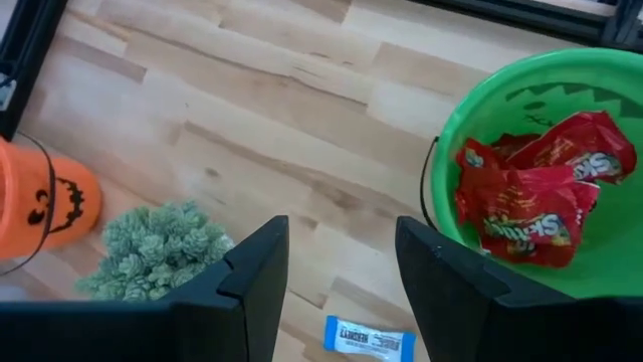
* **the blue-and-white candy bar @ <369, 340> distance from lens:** 13.1 inches
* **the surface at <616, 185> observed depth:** 9.8 inches
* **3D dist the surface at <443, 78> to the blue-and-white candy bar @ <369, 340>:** 11.3 inches
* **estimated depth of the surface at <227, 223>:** 15.9 inches
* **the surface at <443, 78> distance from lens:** 13.8 inches
